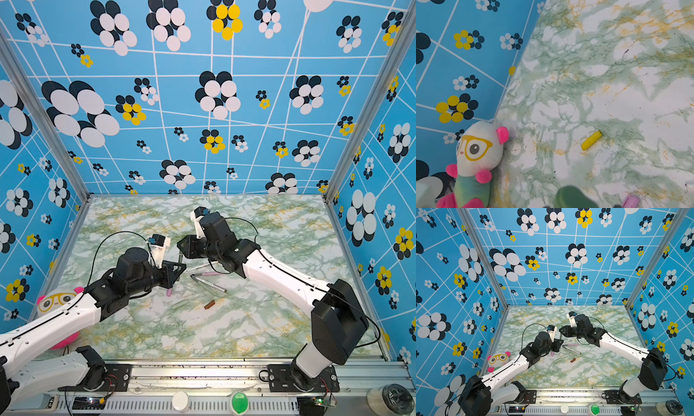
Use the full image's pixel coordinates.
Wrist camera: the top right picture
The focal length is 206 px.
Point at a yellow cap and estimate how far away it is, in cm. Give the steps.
Position in the image: (591, 139)
Opposite edges: (581, 148), (601, 132)
Apparent size = sqrt((601 - 581)**2 + (148 - 132)**2) = 26 px
Actual size ~ 4.2 cm
Depth = focal length * actual size / apparent size = 206 * 4.2 / 26 = 33.3 cm
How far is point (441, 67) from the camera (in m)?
0.501
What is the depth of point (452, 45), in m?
0.507
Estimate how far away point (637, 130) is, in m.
0.310
